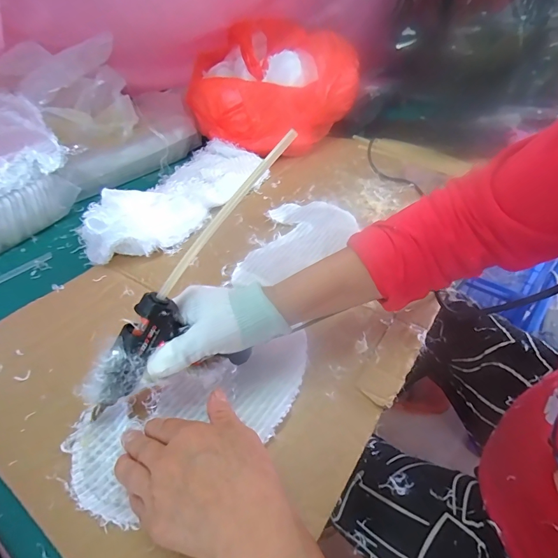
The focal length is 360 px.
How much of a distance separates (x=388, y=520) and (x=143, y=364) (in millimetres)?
289

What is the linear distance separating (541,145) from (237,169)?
1.620 feet

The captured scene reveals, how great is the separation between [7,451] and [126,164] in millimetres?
539

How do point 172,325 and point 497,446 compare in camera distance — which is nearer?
point 172,325

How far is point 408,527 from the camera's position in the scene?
13.77 inches

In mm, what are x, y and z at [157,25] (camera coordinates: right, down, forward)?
(-250, -518, 731)

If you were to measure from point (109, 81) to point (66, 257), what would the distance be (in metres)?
0.360

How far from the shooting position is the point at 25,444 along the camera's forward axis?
0.294 m

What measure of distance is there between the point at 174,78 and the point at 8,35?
365mm

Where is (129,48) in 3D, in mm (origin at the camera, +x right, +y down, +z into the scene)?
(-311, -480, 743)

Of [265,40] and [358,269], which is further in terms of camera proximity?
[265,40]

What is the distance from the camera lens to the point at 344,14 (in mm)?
1005

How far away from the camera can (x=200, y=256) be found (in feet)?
1.588

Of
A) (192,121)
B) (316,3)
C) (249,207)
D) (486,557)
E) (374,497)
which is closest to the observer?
(486,557)

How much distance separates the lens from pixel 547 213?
0.796 feet

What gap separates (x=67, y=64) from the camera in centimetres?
58.7

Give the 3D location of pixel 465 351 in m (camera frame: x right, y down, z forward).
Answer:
(0.285, 0.111, 0.546)

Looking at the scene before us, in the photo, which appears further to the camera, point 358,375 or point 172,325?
point 358,375

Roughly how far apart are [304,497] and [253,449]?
61 mm

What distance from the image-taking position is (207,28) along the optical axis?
0.786m

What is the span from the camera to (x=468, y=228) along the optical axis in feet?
0.929

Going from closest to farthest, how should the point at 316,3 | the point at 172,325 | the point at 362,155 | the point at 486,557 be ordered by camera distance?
the point at 172,325
the point at 486,557
the point at 362,155
the point at 316,3

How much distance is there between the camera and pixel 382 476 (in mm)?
382
